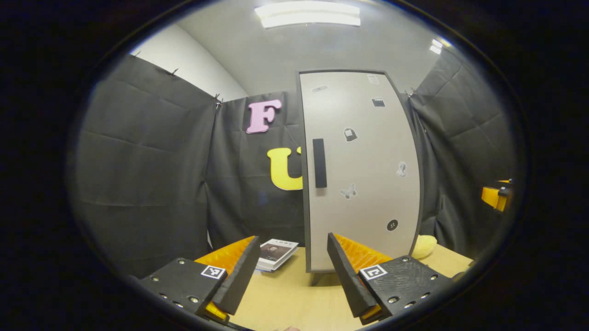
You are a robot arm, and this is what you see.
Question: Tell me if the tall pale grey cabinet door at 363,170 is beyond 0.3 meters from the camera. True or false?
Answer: True.

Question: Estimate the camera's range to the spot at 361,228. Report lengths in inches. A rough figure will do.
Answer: 15 inches.

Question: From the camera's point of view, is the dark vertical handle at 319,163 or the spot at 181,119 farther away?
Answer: The spot at 181,119.

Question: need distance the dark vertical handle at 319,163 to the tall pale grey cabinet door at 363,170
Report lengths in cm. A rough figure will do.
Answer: 14 centimeters.

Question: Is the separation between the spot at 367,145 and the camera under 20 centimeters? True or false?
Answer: False.

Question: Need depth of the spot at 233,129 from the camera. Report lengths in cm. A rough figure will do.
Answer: 117 centimeters.

